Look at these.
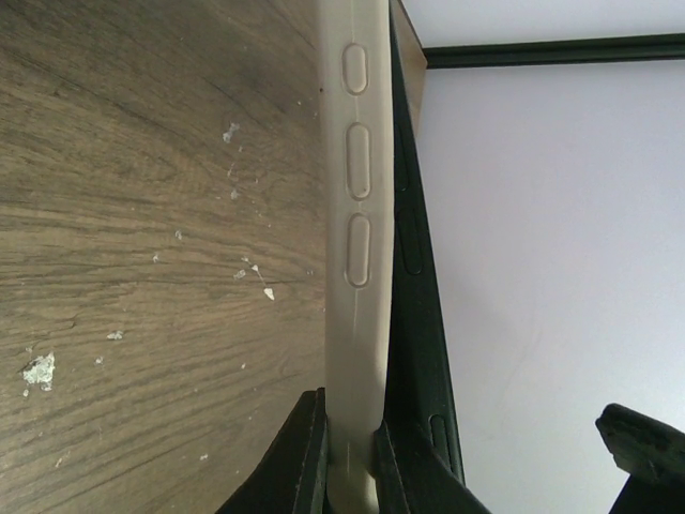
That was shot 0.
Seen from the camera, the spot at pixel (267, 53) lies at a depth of 13.5 in.
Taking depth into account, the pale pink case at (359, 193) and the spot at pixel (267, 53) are 12.8 in apart.
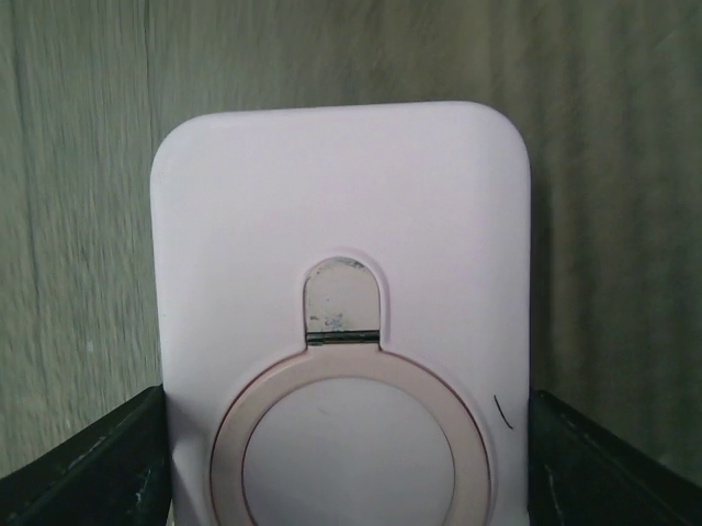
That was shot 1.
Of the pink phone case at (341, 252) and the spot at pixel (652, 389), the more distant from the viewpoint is the spot at pixel (652, 389).
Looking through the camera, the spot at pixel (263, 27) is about 4.8 in away.
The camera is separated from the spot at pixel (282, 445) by 3.3 in.
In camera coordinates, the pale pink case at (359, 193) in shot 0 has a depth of 2.7 in.
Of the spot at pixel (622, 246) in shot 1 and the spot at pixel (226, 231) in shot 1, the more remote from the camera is the spot at pixel (622, 246) in shot 1.
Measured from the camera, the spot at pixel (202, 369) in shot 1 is 3.3 in away.
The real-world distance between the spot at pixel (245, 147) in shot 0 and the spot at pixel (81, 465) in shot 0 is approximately 9.5 in.
